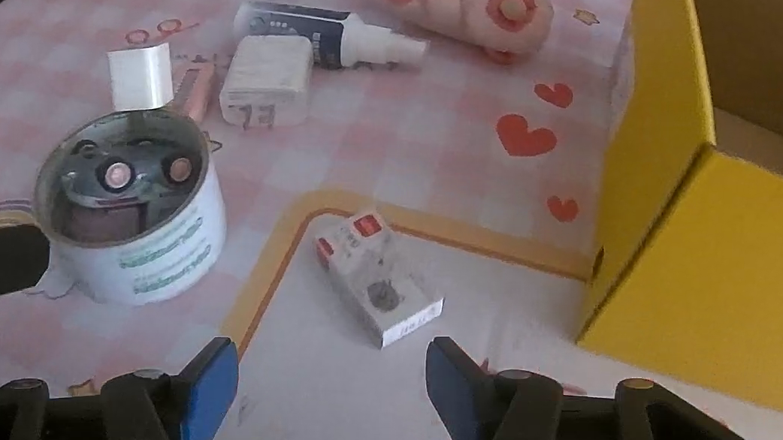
> Suppose the picture is drawn on a screen starting at its bottom row. Which shows up first, the white charger or the small red-and-white packet at column 378, row 276?
the small red-and-white packet
> Is the white charger most distant from the right or left edge of the photo?
right
> Would a gripper entering from the left border of the photo reach the white charger sooner than one entering from the right border?
yes
> Calling sorted(objects, key=lambda o: o.y) on pixel coordinates with y pointing down, which is first, the small red-and-white packet at column 378, row 276 or the white charger?
the white charger
